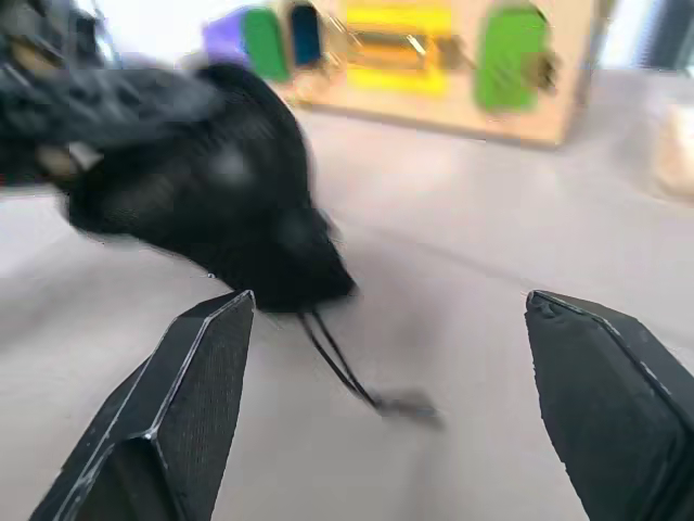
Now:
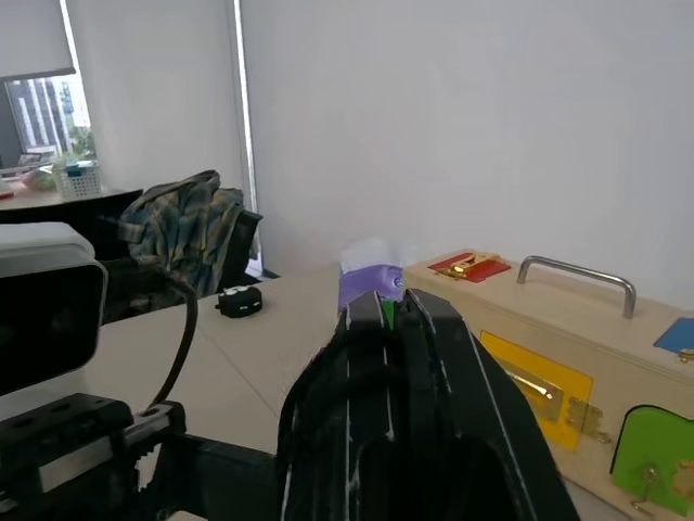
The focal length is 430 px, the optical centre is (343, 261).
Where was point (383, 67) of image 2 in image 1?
out of view
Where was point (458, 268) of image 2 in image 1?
out of view
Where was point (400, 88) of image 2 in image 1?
out of view
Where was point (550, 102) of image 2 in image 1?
out of view
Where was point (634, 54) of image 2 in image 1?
out of view
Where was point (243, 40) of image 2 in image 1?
out of view
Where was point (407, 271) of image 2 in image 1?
out of view
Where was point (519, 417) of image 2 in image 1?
on the gripper
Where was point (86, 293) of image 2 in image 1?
moved
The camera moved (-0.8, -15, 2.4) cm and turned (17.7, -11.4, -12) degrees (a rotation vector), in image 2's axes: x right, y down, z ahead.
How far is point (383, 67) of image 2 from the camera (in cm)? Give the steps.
In image 1: out of view, so can't triangulate
Estimated depth: about 86.4 cm
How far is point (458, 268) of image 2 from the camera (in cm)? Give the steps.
In image 1: out of view, so can't triangulate
Estimated depth: about 43.1 cm
